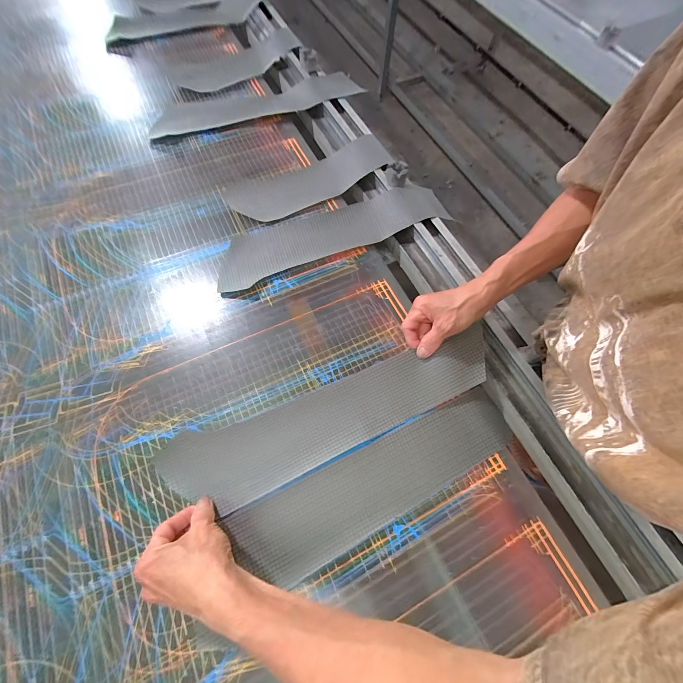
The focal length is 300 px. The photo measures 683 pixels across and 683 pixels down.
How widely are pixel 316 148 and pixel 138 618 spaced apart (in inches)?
32.47

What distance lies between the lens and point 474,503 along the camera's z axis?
0.381 m

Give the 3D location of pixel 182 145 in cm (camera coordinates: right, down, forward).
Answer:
(-32.8, -40.5, 61.1)

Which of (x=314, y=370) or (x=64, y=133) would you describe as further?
(x=64, y=133)

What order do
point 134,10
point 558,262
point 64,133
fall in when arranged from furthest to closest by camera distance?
1. point 134,10
2. point 64,133
3. point 558,262

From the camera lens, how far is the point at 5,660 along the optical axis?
30.3 centimetres

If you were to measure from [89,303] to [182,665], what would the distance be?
48.4cm

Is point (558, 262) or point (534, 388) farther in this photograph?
point (534, 388)

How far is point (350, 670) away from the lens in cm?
20.4

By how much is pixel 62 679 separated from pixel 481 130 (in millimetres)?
2366

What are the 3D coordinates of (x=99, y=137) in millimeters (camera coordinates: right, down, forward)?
(-508, -428, 619)

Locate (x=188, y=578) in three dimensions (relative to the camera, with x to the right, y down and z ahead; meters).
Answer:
(-0.136, 0.211, 0.262)

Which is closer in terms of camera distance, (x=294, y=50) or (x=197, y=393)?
(x=197, y=393)

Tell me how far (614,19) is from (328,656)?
1.786 meters

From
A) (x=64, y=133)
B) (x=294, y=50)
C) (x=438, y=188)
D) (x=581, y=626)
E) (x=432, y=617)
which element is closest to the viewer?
(x=581, y=626)

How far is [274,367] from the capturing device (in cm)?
43.9

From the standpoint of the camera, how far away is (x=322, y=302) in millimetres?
486

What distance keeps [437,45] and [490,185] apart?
0.994m

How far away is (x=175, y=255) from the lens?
19.96 inches

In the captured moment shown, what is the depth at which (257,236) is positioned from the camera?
52.2 centimetres

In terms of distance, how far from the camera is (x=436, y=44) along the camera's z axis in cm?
180.2

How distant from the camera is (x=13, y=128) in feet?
2.008

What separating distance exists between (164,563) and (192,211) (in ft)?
1.751
